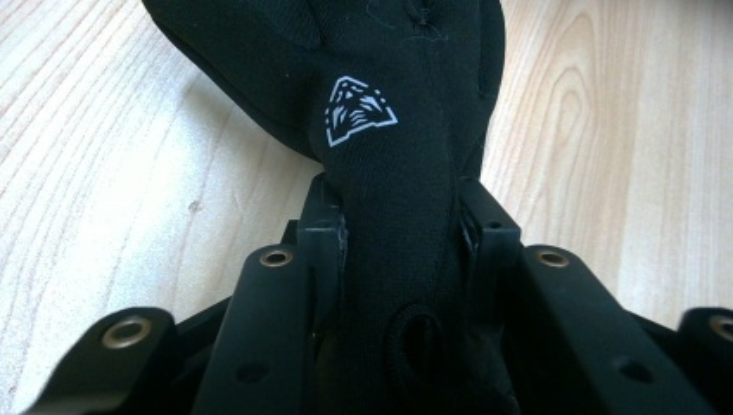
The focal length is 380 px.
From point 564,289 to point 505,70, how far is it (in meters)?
0.127

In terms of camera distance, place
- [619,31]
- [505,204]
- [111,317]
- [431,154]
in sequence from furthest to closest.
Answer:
[619,31] → [505,204] → [431,154] → [111,317]

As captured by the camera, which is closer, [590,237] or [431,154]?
[431,154]

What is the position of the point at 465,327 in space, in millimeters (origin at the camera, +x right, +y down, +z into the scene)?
(23, 27, 84)

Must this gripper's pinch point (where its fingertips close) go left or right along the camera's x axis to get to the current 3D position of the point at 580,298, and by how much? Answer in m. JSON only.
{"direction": "right", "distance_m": 0.026}

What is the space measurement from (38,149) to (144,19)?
0.057 m

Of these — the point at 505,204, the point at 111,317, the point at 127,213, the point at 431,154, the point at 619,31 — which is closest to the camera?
the point at 111,317

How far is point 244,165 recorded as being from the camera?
12.5 cm

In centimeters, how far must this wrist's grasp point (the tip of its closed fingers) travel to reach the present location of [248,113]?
6.1

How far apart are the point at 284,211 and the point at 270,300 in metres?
0.062

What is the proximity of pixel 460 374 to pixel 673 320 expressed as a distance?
120 millimetres

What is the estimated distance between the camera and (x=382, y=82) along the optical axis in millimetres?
92

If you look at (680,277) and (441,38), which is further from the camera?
(680,277)

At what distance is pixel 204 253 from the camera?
0.372 feet

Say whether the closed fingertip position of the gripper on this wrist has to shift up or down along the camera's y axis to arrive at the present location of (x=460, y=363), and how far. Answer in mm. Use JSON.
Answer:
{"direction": "down", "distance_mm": 28}

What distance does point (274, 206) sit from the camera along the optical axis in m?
0.123

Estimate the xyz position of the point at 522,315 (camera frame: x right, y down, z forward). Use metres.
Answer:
(0.031, 0.021, 0.072)

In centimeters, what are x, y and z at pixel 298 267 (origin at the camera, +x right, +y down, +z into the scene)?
(-1.3, 1.2, 7.3)

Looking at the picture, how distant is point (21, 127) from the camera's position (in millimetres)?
113

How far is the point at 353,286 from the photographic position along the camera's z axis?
83mm

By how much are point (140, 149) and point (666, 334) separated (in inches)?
5.56

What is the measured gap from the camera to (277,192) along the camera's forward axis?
0.409 ft

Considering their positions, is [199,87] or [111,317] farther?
[199,87]

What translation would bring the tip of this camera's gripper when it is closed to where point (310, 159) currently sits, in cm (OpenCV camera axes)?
(-3.0, -2.3, 1.9)

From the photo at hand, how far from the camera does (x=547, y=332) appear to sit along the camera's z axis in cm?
6.2

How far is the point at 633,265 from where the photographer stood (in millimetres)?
149
